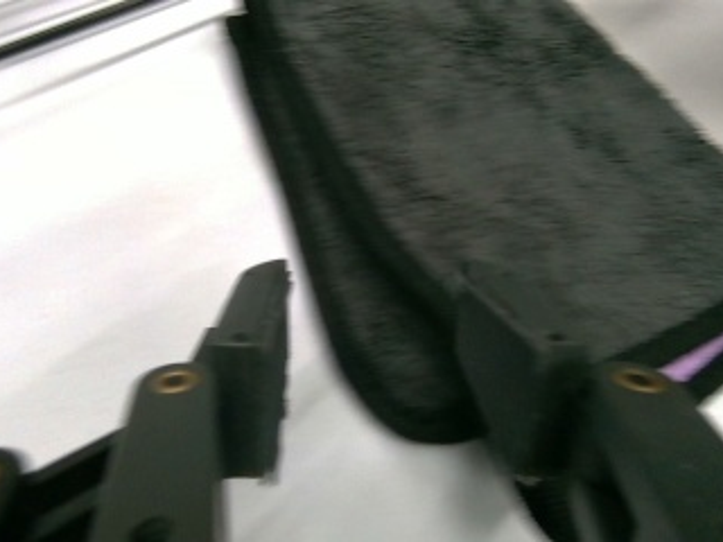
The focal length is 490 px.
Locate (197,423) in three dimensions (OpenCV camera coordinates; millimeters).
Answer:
(-20, 19, 59)

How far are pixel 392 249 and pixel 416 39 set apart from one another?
0.102 metres

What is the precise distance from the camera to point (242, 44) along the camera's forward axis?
207mm

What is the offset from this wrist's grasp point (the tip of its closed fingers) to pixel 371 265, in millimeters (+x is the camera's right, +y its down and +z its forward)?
(2, -9, 49)

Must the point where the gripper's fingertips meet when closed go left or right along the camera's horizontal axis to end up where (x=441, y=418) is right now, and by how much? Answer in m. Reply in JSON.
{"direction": "right", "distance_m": 0.022}

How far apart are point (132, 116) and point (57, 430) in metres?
0.117

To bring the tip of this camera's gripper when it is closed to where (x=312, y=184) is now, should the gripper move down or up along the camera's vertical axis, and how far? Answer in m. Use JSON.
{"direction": "up", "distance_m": 0.039}

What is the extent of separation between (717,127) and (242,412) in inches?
9.85

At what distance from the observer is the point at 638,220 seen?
7.14 inches

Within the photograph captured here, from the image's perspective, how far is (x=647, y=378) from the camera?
7.4cm

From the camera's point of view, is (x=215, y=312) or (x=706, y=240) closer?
(x=215, y=312)

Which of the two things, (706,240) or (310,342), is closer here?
(310,342)

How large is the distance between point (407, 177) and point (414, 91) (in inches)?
1.70

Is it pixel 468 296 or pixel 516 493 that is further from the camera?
pixel 516 493

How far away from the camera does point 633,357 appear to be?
151 millimetres

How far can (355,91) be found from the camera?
188mm

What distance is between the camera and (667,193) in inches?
7.52

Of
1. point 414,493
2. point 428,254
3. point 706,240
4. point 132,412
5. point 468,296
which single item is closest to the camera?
point 132,412

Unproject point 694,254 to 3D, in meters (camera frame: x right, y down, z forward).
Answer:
(0.115, -0.006, 0.178)

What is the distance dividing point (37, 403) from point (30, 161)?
0.088 meters

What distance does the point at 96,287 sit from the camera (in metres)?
0.145

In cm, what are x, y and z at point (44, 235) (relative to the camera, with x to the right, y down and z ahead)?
(-10.3, -1.1, 15.1)

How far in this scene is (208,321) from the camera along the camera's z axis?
14.6 cm

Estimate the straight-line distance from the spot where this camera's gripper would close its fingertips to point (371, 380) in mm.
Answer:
40

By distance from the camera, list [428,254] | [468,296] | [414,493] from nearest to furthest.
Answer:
[468,296] < [414,493] < [428,254]

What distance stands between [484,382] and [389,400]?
56 millimetres

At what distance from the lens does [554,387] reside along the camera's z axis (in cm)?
7.5
